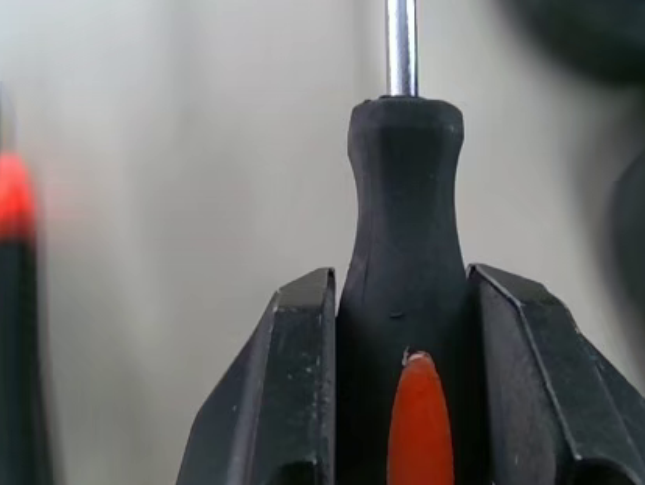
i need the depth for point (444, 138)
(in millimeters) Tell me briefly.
Its depth is about 93 millimetres.
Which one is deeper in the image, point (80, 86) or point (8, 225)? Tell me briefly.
I think point (80, 86).
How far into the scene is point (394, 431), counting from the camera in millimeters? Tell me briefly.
Roughly 78 millimetres from the viewpoint.
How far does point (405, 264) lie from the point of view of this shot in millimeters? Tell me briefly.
The depth is 84 millimetres.
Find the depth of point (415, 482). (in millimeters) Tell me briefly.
77 millimetres.
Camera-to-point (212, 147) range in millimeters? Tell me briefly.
Depth: 123 millimetres.
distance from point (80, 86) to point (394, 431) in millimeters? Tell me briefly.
I get 92 millimetres.
